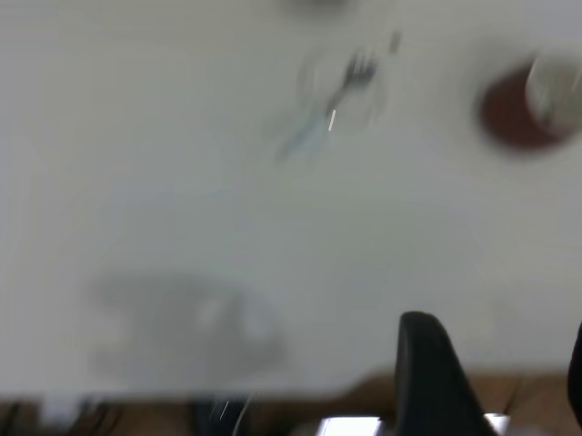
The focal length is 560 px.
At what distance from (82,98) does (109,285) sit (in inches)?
6.78

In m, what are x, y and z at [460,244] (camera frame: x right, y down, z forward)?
(0.161, 0.020, 0.551)

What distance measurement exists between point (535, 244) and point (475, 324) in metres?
0.103

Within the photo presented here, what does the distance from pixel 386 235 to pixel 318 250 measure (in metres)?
0.069

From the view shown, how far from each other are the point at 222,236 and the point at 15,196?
0.596 ft

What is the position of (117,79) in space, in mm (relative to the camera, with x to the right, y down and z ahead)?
(-166, -134, 518)

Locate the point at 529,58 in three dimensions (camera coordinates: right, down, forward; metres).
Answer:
(0.244, -0.175, 0.591)

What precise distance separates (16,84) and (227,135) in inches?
7.52

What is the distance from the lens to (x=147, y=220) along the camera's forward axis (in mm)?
507

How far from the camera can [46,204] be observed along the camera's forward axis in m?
0.495

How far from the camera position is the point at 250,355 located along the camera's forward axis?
509 mm

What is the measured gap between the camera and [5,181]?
1.614ft

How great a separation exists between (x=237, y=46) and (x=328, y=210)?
181 mm

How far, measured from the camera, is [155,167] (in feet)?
1.684

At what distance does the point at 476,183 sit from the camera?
56.2 centimetres

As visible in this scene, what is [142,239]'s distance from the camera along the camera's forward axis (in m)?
0.504

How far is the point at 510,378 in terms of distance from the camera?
0.544 metres

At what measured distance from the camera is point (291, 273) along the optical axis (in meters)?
0.522
